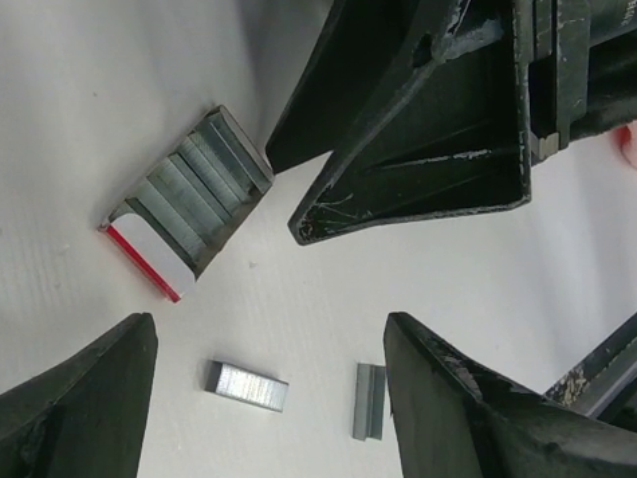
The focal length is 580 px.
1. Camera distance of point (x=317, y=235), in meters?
0.208 m
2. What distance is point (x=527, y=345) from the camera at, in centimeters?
40.6 cm
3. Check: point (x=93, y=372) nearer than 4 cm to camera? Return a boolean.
false
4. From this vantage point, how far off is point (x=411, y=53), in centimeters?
16.9 cm
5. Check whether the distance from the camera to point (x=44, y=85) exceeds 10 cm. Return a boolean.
true
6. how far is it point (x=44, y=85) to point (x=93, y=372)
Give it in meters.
0.130 m
